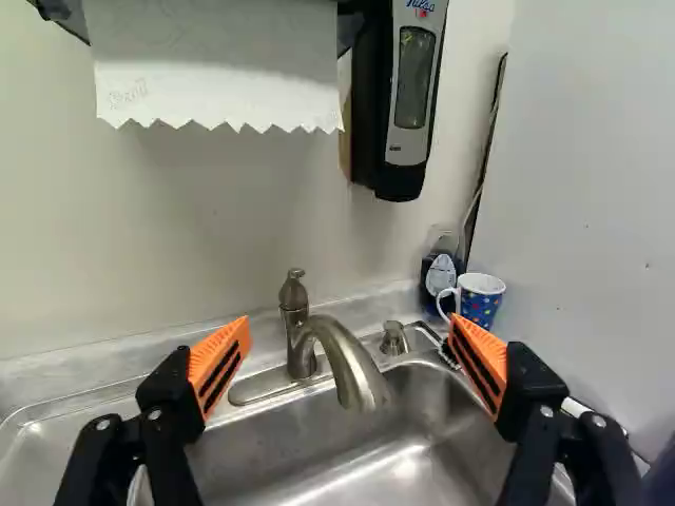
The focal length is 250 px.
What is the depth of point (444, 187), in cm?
56.7
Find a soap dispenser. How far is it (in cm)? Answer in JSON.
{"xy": [405, 96], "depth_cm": 36.8}
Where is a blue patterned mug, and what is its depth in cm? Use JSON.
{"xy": [480, 298], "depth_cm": 48.3}
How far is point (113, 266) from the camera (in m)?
0.39
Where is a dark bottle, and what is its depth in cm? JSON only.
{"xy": [437, 276], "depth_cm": 56.4}
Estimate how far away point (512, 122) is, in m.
0.45
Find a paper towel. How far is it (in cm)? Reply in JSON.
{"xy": [215, 64], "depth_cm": 21.1}
